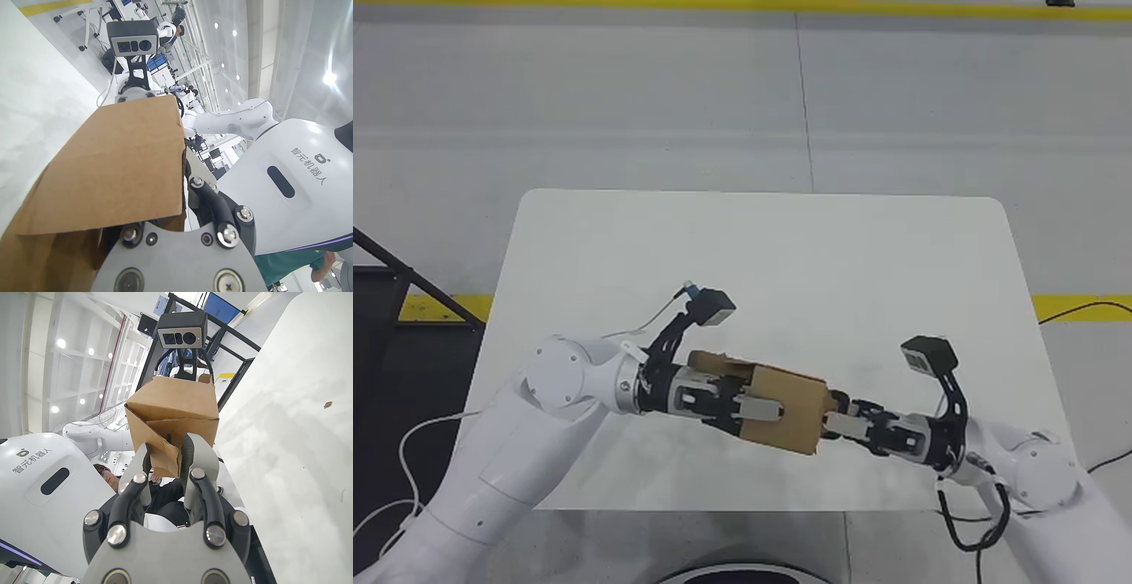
- Which object has the greater depth, point <266, 322> or point <55, 338>?
= point <55, 338>
- So how far away from us is point <119, 374> in this picture? Measure in m. Just the number.
= 4.78
- How far back from the lens is point <70, 354>? Measure in m. Just the number.
= 3.04
- Quick one: depth of point <190, 395>? Measure in m. Just the number.
= 0.14
